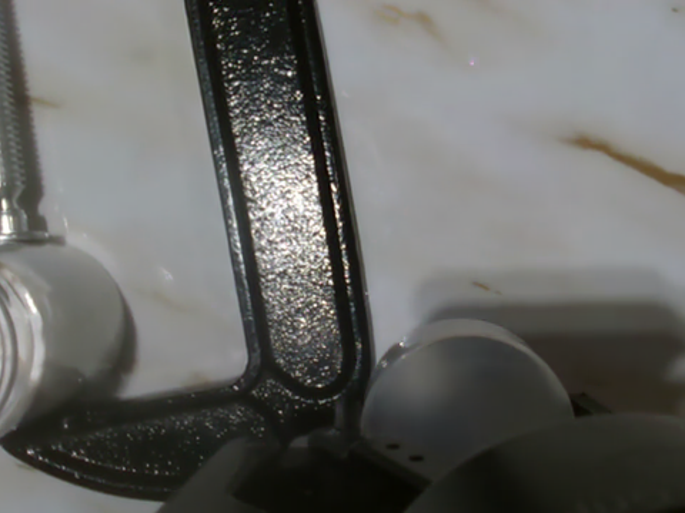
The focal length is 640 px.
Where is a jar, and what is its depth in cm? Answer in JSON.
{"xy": [46, 285], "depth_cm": 20.8}
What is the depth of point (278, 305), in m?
0.239
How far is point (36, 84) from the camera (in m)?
0.256
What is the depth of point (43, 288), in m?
0.205
